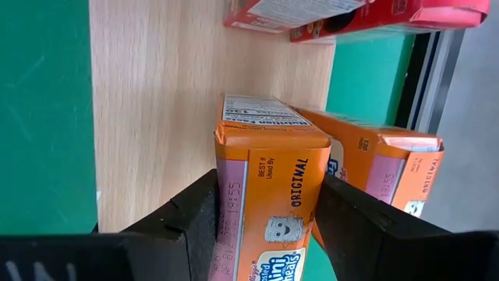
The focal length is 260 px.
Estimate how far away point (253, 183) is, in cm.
8.8
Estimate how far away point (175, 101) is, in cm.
20.3
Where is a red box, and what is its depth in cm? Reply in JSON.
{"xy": [385, 18], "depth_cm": 11.7}
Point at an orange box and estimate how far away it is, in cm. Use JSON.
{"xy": [273, 147], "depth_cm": 8.6}
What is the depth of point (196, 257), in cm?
6.7
